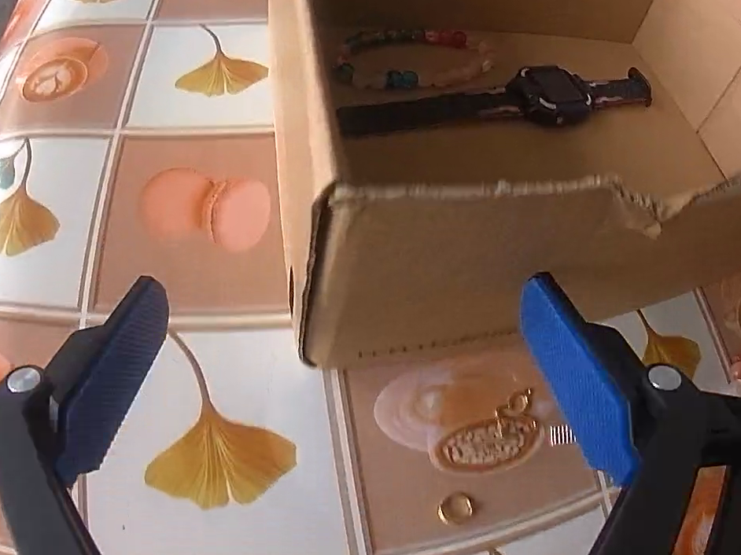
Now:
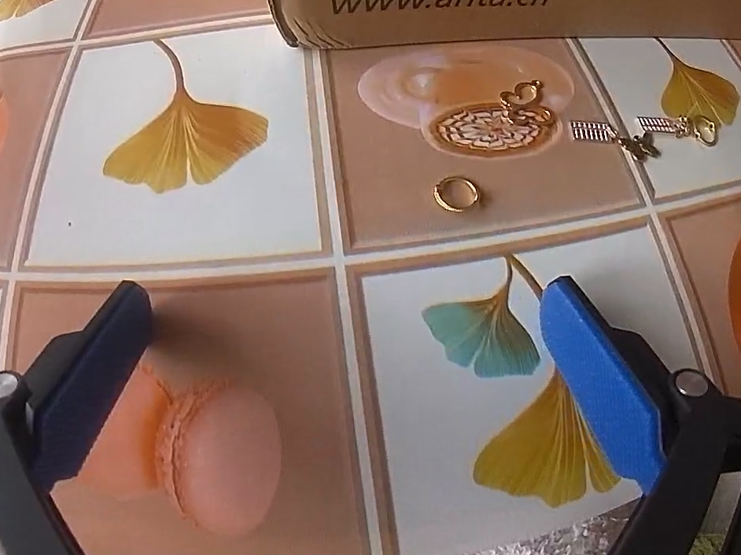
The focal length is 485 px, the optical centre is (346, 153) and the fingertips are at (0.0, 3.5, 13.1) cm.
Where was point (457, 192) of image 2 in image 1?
[456, 506]
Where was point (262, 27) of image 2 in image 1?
[279, 331]
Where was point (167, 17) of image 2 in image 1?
[178, 301]
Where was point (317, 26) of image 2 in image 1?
[340, 362]
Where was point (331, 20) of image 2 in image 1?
[354, 360]
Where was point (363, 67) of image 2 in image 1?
[377, 387]
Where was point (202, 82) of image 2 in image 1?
[227, 395]
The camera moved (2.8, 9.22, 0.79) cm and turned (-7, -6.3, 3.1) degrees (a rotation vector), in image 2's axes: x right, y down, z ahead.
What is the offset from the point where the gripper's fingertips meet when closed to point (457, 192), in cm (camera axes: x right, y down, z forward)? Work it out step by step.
Same point in image 1: (456, 506)
Lens distortion: too large to triangulate
Estimated depth ≈ 13.3 cm
Right of the camera = (x - centre x) * depth / focal length = (457 - 346) * 13.3 / 485 = 3.0 cm
Down from the camera = (y - centre y) * depth / focal length = (192 - 153) * 13.3 / 485 = 1.1 cm
From the fingertips = (right, down, depth) - fingertips = (3.0, 1.1, 13.3) - (0.0, 3.5, 13.1) = (3.0, -2.4, 0.2) cm
Between the fingers? no
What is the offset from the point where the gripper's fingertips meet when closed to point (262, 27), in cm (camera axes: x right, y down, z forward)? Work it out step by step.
Same point in image 1: (279, 331)
Lens distortion: small
With the camera's turn undone = (279, 331) rotated by (7, 6.3, -3.1) degrees = (342, 267)
Shift in y = 267 - 27 = 240 px
Pixels from centre = 267 - 153 = 114 px
Depth = (focal length * move down - pixels from centre * move ahead) / shift = (485 * 9.22 - 114 * 0.79) / 240 = (4471.7 - 90.06) / 240 = 4381.64 / 240 = 18.3 cm
Right of the camera ≈ -3.3 cm
Down from the camera ≈ -4.9 cm
From the fingertips = (right, down, depth) - fingertips = (-3.3, -4.9, 18.3) - (0.0, 3.5, 13.1) = (-3.3, -8.4, 5.2) cm
Between the fingers? no
